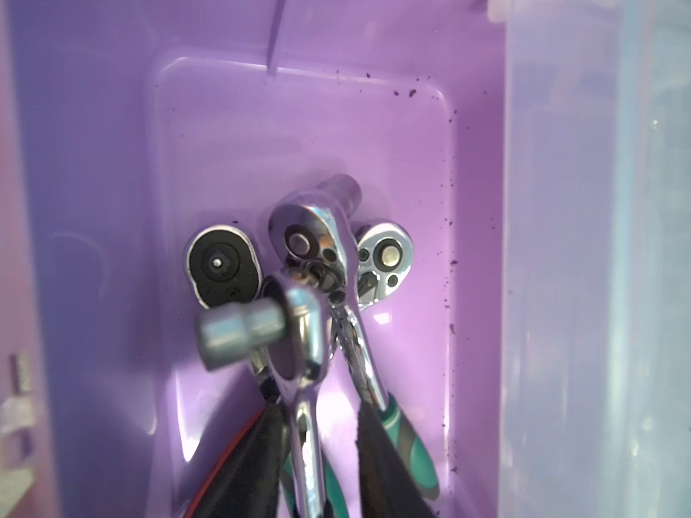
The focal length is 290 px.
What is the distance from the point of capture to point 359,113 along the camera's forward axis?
0.133 metres

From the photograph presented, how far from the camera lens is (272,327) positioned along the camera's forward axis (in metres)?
0.084

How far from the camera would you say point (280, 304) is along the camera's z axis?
8.5cm

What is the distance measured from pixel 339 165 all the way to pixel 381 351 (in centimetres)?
8.8

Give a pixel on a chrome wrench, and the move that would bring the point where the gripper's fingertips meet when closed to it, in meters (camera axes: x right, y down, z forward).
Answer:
[305, 341], offset (-0.002, -0.027, -0.012)

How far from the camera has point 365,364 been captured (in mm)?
113

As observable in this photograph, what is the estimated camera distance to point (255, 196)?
0.119m

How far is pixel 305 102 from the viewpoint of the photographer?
0.124 meters

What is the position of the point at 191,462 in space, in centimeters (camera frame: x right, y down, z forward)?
(-6.5, 8.0, 11.8)

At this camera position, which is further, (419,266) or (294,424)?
(419,266)

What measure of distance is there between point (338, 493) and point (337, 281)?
0.096 metres

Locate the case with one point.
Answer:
[95, 225]

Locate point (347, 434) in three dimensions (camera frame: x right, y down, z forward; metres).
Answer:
(0.000, 0.081, 0.146)

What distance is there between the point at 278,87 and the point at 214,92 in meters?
0.026

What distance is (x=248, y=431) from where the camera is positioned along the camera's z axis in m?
0.111

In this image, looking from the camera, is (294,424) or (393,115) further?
(393,115)

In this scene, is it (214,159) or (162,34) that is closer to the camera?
(162,34)

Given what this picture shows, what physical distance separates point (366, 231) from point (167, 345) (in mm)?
91

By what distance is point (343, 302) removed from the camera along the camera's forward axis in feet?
0.324
